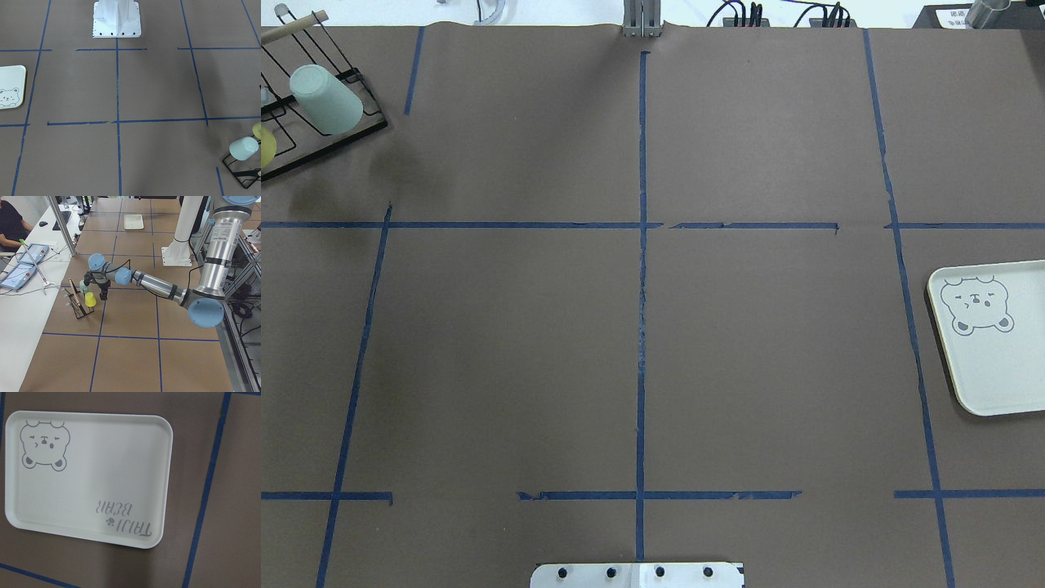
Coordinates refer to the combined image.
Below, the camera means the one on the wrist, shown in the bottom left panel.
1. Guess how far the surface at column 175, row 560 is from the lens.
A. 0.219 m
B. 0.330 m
B. 0.330 m
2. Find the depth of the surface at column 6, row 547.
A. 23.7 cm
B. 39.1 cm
B. 39.1 cm
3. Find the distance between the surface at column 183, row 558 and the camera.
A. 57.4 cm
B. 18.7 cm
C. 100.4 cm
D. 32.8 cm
D. 32.8 cm
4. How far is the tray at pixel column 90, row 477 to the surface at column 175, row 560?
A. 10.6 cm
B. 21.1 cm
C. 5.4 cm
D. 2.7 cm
B. 21.1 cm
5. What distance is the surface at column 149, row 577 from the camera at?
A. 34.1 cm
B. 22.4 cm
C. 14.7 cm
A. 34.1 cm
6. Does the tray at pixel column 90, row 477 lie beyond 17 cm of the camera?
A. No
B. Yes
B. Yes
